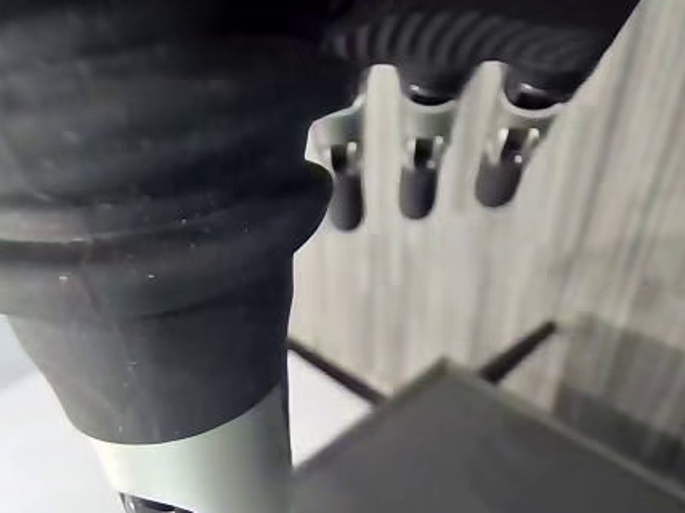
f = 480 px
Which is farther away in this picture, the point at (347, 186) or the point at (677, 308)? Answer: point at (677, 308)
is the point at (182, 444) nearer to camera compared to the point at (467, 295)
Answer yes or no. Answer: yes
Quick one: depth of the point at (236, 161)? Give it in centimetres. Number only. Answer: 5.6
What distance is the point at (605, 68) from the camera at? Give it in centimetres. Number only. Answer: 57.9
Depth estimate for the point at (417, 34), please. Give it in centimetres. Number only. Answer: 7.6
